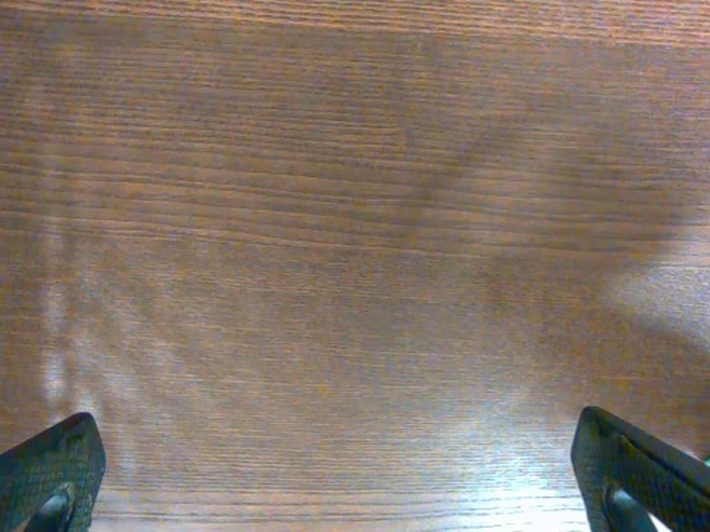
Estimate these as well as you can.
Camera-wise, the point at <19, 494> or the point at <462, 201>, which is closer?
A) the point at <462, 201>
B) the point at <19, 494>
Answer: B)
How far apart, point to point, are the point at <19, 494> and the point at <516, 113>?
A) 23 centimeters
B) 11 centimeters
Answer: A)
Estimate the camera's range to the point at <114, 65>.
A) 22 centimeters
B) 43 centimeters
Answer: A)
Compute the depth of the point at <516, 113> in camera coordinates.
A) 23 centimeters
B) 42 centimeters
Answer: A)
